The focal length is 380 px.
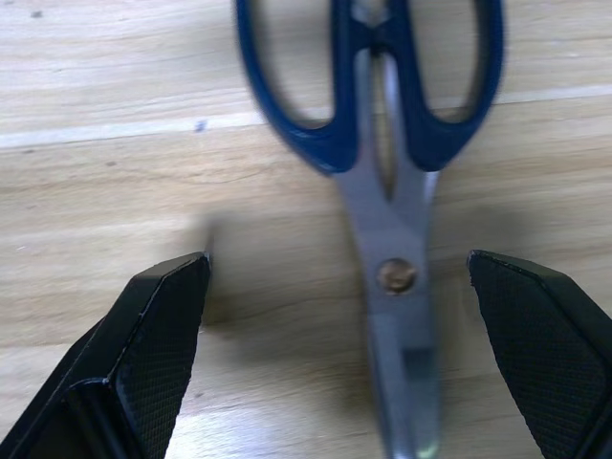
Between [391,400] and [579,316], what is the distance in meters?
0.051

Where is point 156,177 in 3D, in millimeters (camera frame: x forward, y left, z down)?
(114, 45, -16)

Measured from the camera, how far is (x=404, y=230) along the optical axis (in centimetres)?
10.5

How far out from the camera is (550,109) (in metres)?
0.123

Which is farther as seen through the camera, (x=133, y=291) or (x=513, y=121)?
(x=513, y=121)

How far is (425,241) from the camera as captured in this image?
0.104 meters

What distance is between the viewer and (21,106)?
116mm

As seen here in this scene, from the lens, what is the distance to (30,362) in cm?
10.4

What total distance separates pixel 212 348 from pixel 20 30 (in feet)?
0.386

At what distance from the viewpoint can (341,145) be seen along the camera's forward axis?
0.345 ft

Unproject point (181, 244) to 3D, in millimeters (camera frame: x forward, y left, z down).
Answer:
(111, 36, 4)

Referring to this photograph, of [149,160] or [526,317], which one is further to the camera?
[149,160]

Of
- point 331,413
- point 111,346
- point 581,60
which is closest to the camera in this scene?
point 111,346

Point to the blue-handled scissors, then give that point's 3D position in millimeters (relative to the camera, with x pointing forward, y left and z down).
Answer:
(382,163), at (111, -24, -20)

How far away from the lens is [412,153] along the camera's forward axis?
0.351 ft

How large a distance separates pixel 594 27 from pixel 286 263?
0.441 feet

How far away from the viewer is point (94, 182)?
113mm

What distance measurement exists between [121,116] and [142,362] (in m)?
0.083
